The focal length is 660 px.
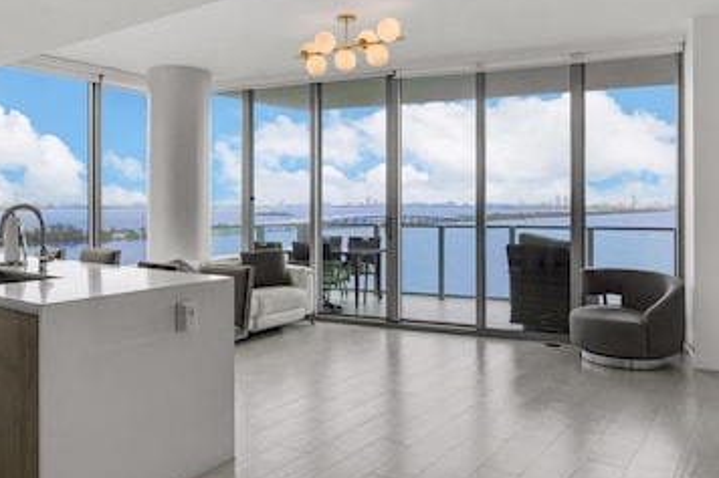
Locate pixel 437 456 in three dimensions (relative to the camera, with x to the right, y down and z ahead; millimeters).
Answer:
(387, 1105, 3480)

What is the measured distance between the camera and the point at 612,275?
590 cm

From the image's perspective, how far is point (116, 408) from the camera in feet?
9.16

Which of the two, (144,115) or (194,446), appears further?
(144,115)

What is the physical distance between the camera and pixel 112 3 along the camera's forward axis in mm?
3269

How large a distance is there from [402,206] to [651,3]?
3.08 m

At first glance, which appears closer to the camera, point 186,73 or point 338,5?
point 338,5

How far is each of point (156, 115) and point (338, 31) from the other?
234 cm

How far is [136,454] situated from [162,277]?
869mm

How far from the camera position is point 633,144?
6.09 metres

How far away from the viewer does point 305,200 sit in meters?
7.55

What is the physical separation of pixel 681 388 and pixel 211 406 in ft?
10.9

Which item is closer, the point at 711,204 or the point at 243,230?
the point at 711,204

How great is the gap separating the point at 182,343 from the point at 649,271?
4.26 meters

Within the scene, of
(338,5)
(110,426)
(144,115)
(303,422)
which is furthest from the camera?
(144,115)

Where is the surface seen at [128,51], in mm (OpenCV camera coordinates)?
(-2169, -1759, 6006)

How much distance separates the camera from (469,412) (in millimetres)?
4185

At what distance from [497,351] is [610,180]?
6.16 ft

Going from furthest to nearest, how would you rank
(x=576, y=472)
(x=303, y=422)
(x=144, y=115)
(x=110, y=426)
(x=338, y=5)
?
(x=144, y=115)
(x=338, y=5)
(x=303, y=422)
(x=576, y=472)
(x=110, y=426)

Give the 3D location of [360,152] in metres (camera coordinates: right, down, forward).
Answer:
(0.00, -0.95, 7.22)

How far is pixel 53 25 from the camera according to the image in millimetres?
3594

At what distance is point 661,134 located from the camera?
6.01 metres

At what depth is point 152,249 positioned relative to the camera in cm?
683
